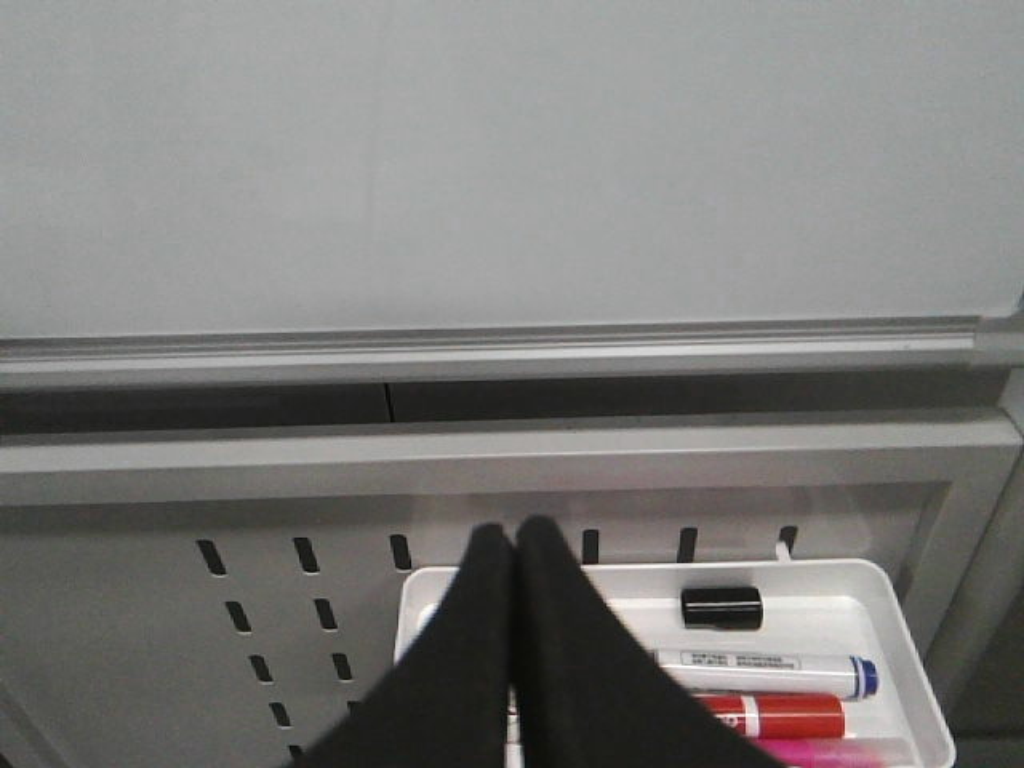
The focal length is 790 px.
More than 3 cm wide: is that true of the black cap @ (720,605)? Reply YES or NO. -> NO
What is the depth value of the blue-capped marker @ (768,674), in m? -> Close to 0.33 m.
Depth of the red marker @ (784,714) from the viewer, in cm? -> 32 cm.
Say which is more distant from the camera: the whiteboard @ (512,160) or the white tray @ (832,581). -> I'd go with the white tray.
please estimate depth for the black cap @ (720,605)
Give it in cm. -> I'd say 35 cm.
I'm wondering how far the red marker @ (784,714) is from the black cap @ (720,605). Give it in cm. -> About 5 cm, straight-line.
